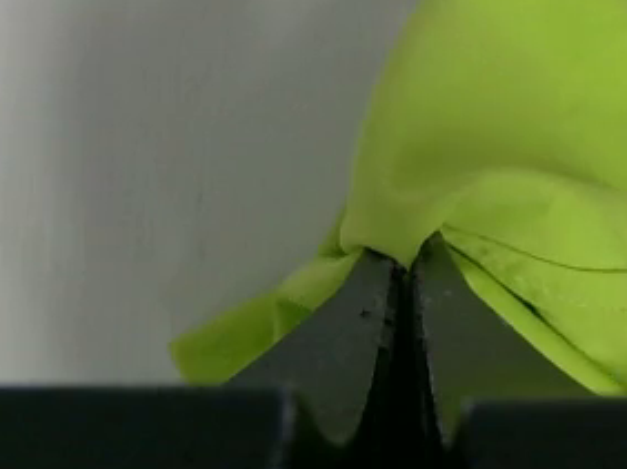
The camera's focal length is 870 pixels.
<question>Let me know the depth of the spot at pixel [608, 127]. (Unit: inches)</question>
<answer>11.0</answer>
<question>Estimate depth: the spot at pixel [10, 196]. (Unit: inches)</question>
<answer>13.2</answer>
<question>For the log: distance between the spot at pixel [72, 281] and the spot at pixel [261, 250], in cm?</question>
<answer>7.0</answer>
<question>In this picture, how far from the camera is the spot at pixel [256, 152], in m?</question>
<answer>0.339</answer>
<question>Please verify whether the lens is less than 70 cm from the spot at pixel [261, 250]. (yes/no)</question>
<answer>Yes</answer>
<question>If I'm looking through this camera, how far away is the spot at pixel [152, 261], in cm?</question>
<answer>34.1</answer>
